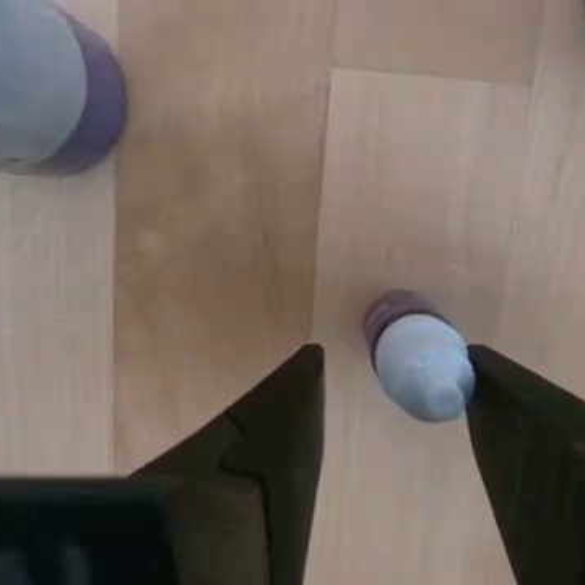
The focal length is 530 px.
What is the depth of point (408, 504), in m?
0.137
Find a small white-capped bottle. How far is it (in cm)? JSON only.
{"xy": [416, 346], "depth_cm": 9.8}
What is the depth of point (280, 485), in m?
0.075
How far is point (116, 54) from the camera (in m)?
0.115
